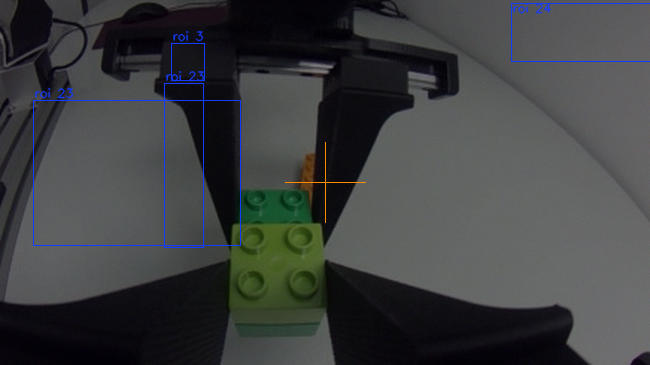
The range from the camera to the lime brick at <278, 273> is 11.4 cm.
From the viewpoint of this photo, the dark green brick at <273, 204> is 14.2 cm away.
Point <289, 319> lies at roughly 11.6 cm from the camera.
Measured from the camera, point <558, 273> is 28.9 cm away.
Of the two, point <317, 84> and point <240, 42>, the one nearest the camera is point <240, 42>.
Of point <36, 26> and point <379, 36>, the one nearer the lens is point <36, 26>.
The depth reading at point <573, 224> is 35.0 cm.
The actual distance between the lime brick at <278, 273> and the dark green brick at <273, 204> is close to 3.6 cm.
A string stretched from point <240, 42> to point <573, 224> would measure 43.6 cm.
